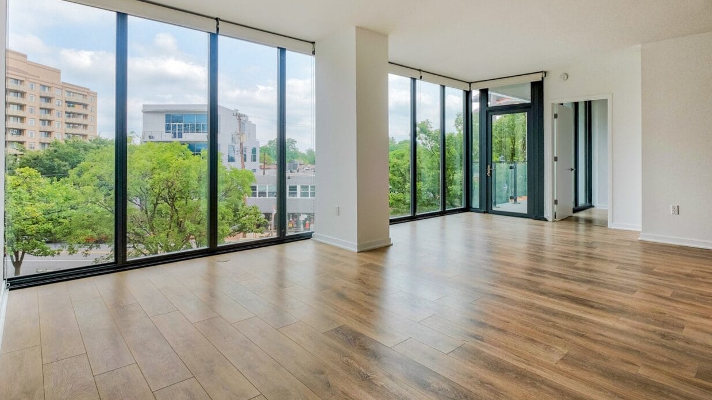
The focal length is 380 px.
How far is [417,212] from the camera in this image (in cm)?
683

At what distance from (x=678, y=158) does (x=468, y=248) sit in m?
2.78

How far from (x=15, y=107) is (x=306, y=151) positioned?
114 inches

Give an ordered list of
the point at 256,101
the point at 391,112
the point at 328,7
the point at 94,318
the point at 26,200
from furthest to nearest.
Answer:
the point at 391,112 > the point at 256,101 > the point at 328,7 > the point at 26,200 > the point at 94,318

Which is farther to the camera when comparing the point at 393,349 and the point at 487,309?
the point at 487,309

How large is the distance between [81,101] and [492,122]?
6554 millimetres

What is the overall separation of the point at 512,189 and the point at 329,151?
4.19 meters

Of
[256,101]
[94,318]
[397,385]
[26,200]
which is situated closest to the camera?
[397,385]

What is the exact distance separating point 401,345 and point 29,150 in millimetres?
3431

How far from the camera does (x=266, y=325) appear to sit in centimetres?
239

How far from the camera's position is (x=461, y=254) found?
166 inches

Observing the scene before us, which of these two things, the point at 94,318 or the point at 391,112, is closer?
the point at 94,318

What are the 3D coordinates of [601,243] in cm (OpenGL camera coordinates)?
(309, -54, -481)

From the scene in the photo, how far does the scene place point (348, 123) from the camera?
452 centimetres

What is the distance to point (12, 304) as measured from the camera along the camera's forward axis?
2800 millimetres

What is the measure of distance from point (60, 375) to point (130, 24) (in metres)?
3.28

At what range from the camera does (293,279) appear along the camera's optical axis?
3.34m

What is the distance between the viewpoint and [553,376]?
1782 mm

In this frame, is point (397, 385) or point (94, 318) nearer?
point (397, 385)

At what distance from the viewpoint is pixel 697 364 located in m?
1.88

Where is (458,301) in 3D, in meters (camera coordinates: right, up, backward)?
(0.74, -0.73, -2.79)

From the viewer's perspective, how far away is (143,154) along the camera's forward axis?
3.86m

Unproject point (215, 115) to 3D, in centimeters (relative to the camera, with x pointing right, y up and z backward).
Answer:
(-156, 95, -430)
